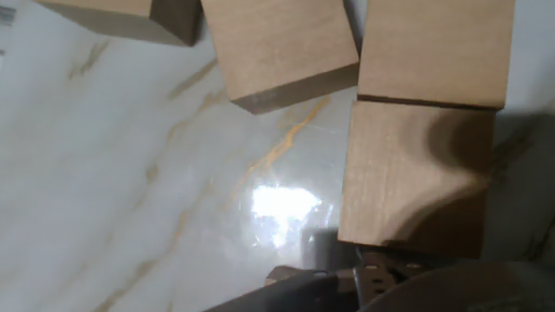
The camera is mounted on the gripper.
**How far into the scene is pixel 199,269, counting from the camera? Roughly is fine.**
Depth: 11 in.

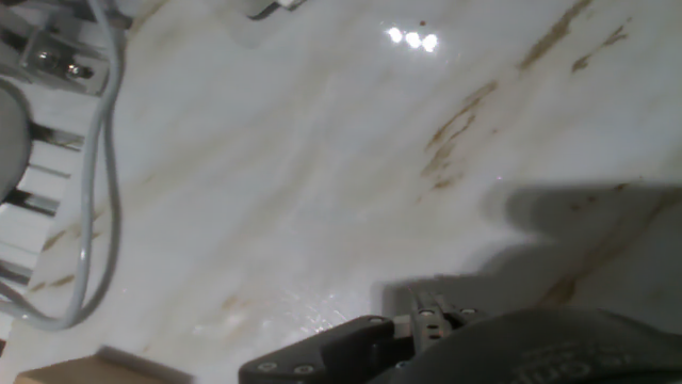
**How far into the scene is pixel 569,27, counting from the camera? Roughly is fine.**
Depth: 11 in.

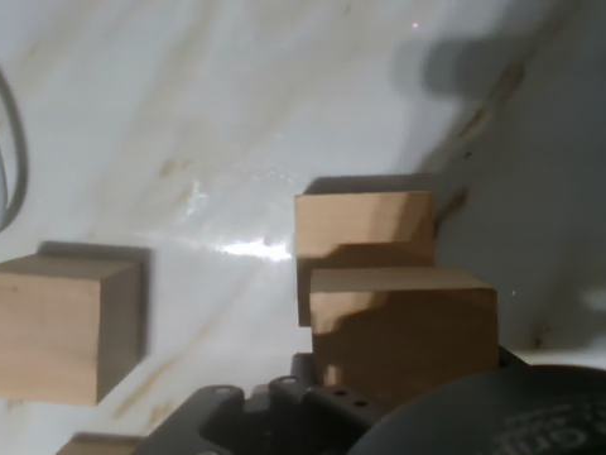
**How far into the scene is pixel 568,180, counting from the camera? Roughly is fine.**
Depth: 12 in.

